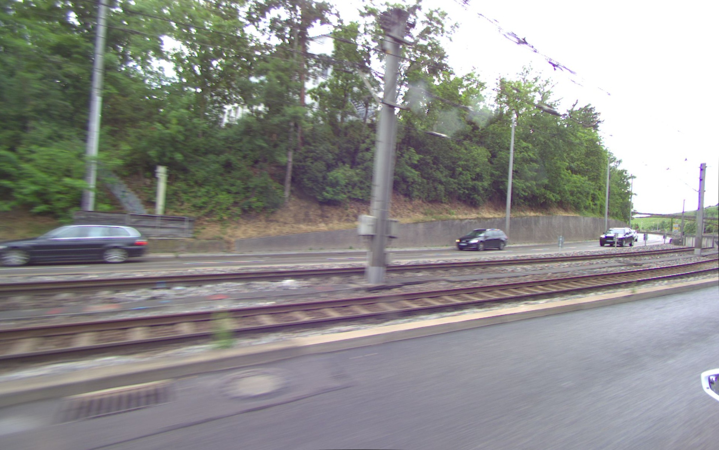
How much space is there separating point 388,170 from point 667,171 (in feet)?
96.0

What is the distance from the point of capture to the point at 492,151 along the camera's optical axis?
40445 mm

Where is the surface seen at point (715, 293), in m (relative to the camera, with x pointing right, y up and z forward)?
(8.61, -1.54, 8.97)

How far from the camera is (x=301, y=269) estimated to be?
394 inches

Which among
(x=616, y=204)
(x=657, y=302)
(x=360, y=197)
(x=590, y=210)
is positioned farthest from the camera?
(x=616, y=204)

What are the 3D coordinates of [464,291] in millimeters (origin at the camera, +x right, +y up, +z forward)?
(2594, -1558, 9374)

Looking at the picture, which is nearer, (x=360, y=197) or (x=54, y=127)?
(x=54, y=127)

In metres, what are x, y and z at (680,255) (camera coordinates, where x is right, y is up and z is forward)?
(19.40, -1.62, 22.45)

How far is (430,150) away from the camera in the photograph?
29.7 metres

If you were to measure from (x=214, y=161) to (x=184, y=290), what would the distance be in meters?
15.0

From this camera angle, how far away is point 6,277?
8.50 meters

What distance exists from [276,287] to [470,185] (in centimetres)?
2689

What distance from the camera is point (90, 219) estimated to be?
1559 centimetres

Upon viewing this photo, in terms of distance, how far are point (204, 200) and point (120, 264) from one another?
8.05 m

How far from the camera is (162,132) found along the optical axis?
1784 centimetres

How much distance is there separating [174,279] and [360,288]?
4307 mm

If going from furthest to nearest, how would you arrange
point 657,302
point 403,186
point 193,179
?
point 403,186 → point 193,179 → point 657,302

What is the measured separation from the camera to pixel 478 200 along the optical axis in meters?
33.2

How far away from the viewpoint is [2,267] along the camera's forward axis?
34.8 feet

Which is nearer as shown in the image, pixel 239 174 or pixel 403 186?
pixel 239 174

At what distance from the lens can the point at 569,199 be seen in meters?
47.3

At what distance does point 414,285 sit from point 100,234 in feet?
37.2

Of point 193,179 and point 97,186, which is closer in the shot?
point 97,186
